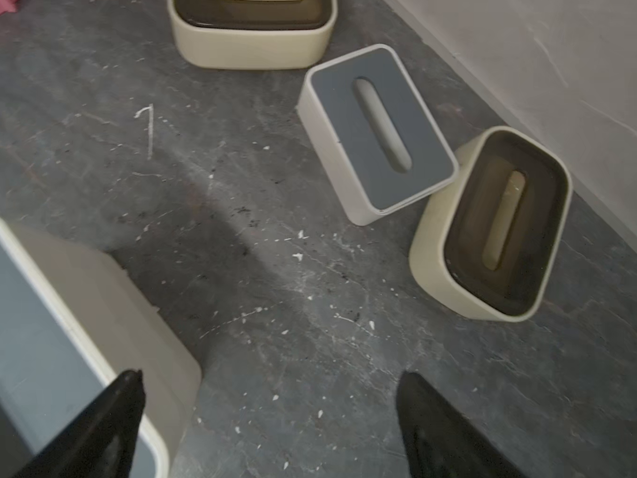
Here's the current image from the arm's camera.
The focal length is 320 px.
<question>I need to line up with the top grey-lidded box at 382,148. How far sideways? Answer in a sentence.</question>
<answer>Measured sideways from the fingers, the position of the top grey-lidded box at 382,148 is 12.0 centimeters to the right.</answer>
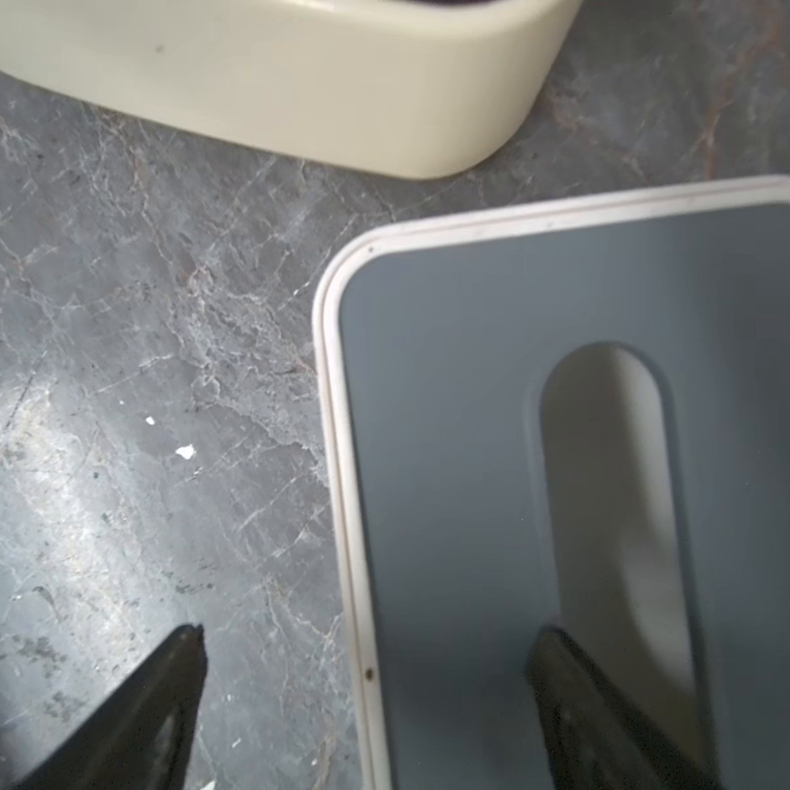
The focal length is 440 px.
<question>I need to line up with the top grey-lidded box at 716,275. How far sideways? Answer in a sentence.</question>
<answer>Measured sideways from the fingers, the position of the top grey-lidded box is 7.2 centimeters to the right.</answer>
